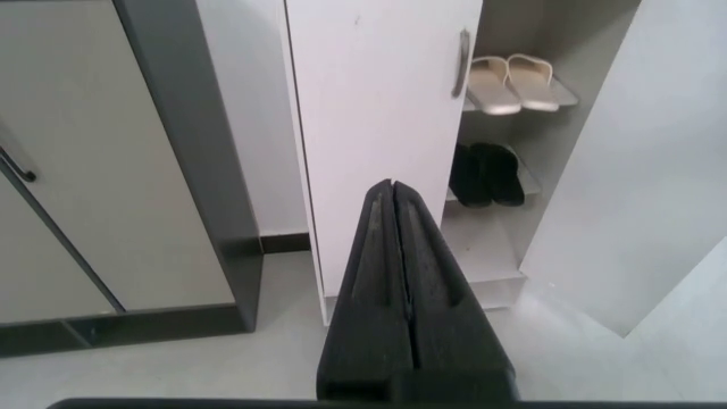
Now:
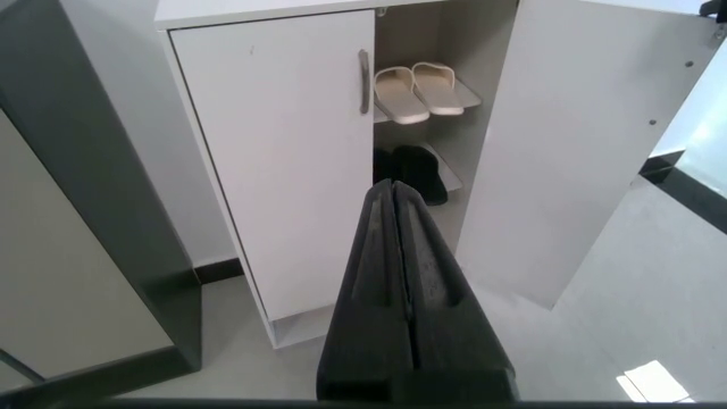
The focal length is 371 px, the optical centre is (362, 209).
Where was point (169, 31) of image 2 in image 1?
out of view
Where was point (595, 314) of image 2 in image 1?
[674, 353]
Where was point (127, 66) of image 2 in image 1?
[233, 35]
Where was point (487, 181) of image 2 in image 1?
[572, 187]
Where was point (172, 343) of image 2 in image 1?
[233, 300]
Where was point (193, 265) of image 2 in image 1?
[260, 233]
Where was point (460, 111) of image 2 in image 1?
[555, 108]
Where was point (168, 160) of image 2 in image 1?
[254, 129]
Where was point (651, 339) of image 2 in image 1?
out of view
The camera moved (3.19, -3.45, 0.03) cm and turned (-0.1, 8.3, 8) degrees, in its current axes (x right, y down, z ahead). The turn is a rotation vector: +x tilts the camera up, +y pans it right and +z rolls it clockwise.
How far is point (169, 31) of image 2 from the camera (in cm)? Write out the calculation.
In image 1: out of view, so can't triangulate
Depth by eye ≈ 42.7 cm
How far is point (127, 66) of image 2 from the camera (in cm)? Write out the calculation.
In image 1: (233, 35)
Lens distortion: small
Corrected for the turn = (233, 35) rotated by (0.1, -8.3, -8) degrees = (144, 47)
Shift in y = 47 − 66 = -19 px
Pixels from centre = 47 − 209 = -162 px
Depth = (focal length × move down − pixels from centre × move ahead) / shift = (371 × (-3.45) − (-162) × 0.03) / (-19) = (-1279.95 − (-4.86)) / (-19) = -1275.09 / (-19) = 67.1 cm
